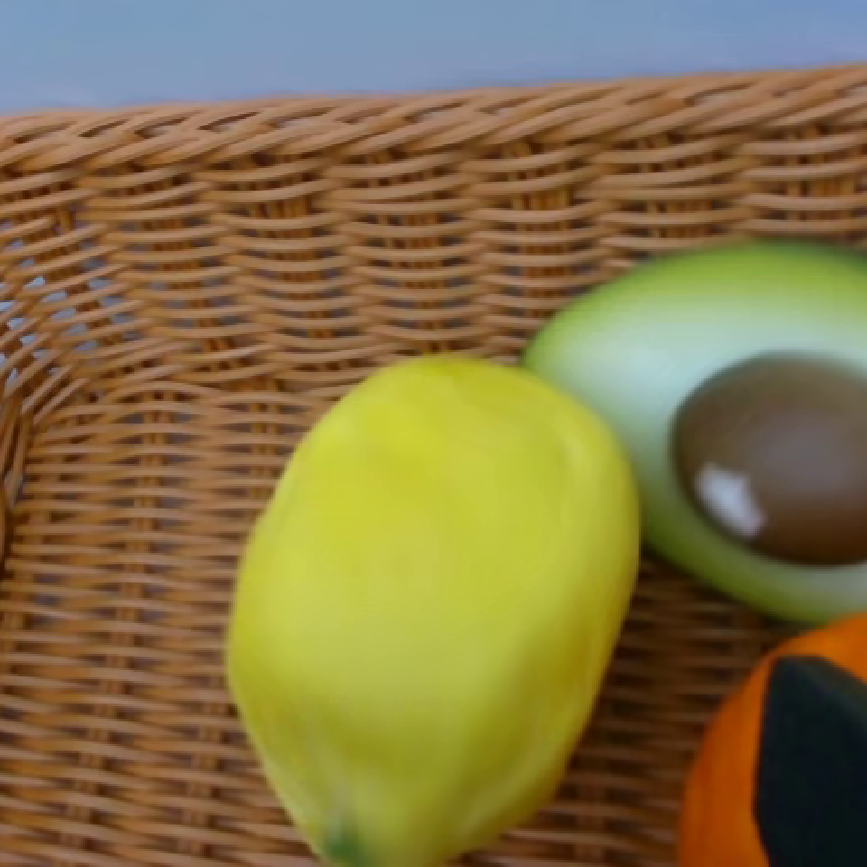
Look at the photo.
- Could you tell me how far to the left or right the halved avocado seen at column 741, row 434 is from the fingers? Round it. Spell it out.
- six centimetres right
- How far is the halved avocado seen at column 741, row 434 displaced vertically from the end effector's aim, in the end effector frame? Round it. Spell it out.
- one centimetre up
